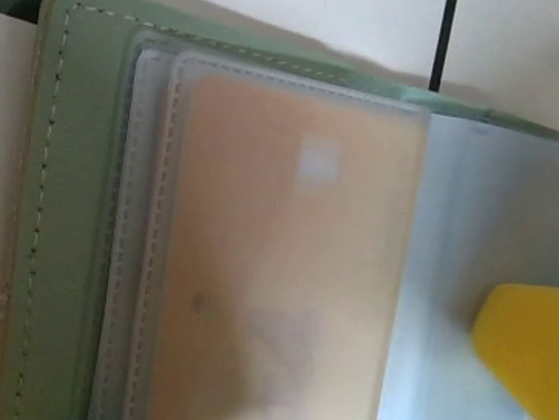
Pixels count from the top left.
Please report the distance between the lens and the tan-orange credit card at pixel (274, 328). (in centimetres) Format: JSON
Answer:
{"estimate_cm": 10.7}
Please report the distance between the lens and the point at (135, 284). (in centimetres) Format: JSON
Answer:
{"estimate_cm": 8.9}
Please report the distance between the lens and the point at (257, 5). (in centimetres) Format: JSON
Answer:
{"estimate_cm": 10.7}
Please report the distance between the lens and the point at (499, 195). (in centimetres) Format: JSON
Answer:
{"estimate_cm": 15.1}
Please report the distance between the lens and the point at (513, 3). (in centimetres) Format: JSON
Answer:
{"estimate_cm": 16.0}
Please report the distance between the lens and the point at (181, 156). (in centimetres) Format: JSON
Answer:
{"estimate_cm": 9.1}
